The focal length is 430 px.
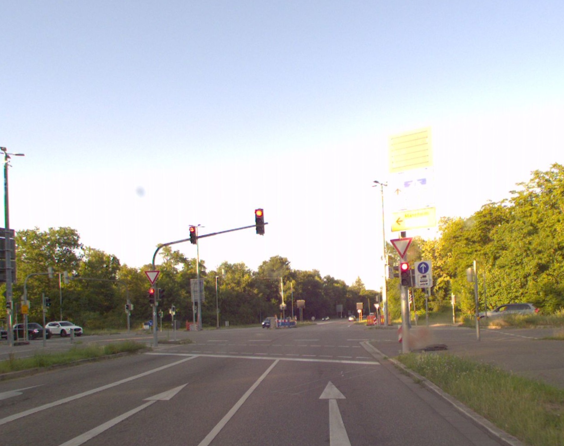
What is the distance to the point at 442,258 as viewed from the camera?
239ft

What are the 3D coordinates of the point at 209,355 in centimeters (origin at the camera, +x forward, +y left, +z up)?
(1618, 279, -496)

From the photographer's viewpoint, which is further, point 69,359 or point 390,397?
point 69,359

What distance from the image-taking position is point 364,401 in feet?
22.5

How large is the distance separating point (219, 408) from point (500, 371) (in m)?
5.79

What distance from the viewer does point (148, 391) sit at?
27.5ft

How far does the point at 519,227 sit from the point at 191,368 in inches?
1863

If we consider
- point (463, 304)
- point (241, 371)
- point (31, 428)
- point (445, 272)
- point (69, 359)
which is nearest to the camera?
point (31, 428)

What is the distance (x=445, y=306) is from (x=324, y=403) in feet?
180

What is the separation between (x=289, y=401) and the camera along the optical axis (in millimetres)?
6991

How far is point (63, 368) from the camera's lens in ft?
43.2

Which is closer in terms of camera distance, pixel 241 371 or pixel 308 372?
pixel 308 372

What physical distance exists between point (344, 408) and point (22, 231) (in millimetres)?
90324

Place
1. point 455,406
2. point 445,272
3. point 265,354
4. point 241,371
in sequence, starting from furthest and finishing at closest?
point 445,272 > point 265,354 > point 241,371 > point 455,406

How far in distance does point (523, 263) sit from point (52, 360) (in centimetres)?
4968

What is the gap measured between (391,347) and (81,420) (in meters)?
13.1

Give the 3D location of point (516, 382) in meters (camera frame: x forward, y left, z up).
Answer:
(6.65, -3.94, -2.59)

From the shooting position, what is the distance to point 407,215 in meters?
14.9

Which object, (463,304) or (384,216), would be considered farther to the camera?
(463,304)

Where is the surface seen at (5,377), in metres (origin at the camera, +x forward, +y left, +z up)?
(10.81, 6.92, -3.83)

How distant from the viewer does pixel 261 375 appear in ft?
34.0

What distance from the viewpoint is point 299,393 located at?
7.75 meters

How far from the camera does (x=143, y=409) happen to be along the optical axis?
6818 mm
